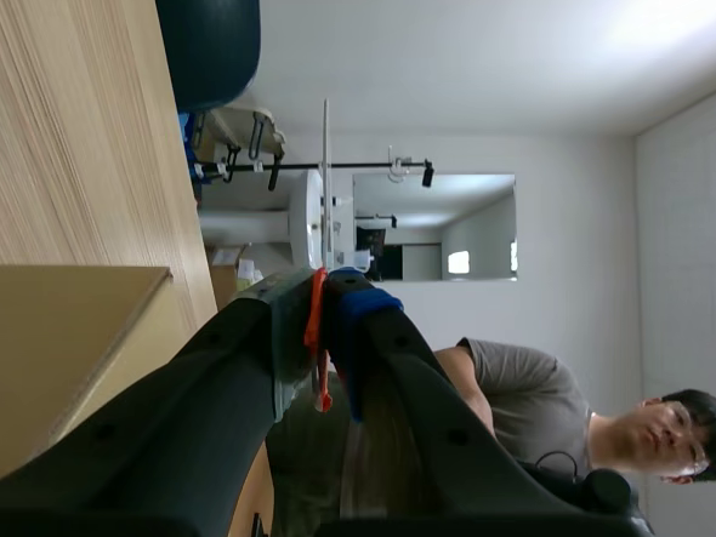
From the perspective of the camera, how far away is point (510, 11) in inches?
55.80

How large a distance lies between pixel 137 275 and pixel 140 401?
118 millimetres

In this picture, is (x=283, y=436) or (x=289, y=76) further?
(x=289, y=76)

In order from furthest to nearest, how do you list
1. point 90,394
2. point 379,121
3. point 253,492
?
point 379,121, point 253,492, point 90,394

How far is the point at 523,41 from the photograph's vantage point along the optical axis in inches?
62.36

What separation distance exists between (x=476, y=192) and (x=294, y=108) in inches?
42.05

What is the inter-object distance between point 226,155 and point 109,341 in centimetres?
234.8

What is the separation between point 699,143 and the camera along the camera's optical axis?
6.531 ft

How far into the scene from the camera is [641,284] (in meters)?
2.394

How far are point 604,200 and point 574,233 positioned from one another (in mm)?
234

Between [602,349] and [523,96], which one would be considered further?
[602,349]

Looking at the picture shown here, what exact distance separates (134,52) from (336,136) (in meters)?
2.171

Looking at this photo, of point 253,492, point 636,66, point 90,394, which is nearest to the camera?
point 90,394

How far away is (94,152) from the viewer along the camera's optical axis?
32.0 centimetres

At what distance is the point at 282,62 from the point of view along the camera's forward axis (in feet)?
5.696

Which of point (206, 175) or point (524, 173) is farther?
point (524, 173)

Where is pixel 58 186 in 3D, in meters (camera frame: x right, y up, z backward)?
(-0.177, 0.049, -0.280)

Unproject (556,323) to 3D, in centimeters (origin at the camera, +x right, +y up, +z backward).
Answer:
(103.2, -28.4, -244.5)

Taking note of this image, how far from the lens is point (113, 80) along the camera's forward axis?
34.5 centimetres

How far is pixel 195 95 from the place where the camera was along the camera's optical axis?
501 mm

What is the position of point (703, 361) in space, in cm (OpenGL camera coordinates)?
(147.1, -39.9, -197.2)

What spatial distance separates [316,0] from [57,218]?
133.5 centimetres

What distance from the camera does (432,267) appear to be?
2.646m
